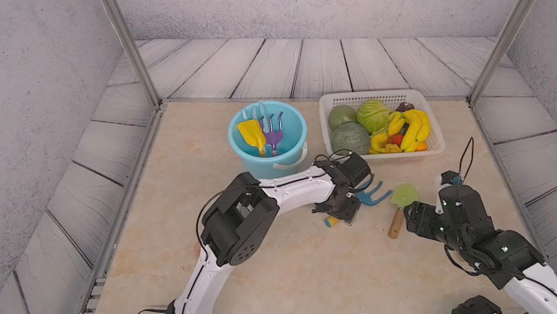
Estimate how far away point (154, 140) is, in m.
1.147
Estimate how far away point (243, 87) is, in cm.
123.7
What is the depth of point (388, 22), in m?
1.033
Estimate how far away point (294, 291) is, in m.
0.814
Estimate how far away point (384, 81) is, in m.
1.209
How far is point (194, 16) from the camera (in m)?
1.024
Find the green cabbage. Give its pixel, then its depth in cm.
(373, 114), 100.7 cm
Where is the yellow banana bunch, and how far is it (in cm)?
(418, 130), 98.8 cm
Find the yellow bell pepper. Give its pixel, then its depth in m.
(378, 140), 1.047 m
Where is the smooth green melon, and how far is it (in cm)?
(341, 113), 109.2 cm
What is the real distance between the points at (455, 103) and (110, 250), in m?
1.212
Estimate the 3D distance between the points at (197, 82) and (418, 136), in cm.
77.5
